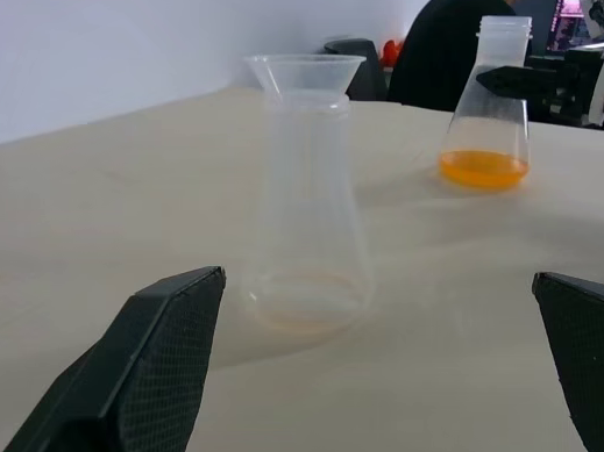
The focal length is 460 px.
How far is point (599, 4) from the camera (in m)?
0.315
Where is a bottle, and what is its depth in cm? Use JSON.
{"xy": [485, 144], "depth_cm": 41.7}
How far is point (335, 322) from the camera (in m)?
0.258
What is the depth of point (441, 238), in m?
0.353
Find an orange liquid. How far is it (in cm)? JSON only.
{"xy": [470, 167], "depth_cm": 43.2}
